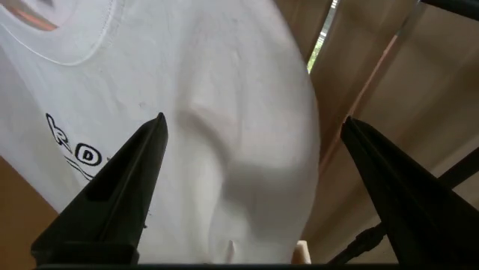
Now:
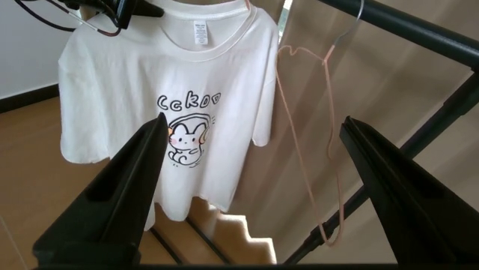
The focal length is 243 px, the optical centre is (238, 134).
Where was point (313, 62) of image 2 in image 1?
[362, 58]
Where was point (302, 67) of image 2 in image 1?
[350, 63]
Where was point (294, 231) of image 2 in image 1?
[332, 234]
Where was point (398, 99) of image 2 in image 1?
[464, 98]
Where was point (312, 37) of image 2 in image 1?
[363, 31]
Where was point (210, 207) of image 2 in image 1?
hidden
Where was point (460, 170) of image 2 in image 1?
out of view
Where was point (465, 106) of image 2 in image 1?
out of view
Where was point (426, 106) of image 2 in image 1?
out of view
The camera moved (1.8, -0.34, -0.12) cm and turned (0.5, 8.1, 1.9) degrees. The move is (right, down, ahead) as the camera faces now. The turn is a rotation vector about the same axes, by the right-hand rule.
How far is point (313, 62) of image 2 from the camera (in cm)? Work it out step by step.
Same point in image 1: (362, 58)
Lens distortion: small
With the camera's turn undone = (362, 58) rotated by (-0.5, -8.1, -1.9) degrees = (319, 61)
Disparity in x = 319 - 313 = 6 px, too small to triangulate
Estimated depth ≈ 67.0 cm
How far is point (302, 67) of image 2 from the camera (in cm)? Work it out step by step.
Same point in image 1: (350, 63)
Lens distortion: small
With the camera's turn undone = (350, 63) rotated by (-0.5, -8.1, -1.9) degrees = (308, 66)
Disparity in x = 308 - 302 = 6 px, too small to triangulate
Estimated depth ≈ 68.8 cm
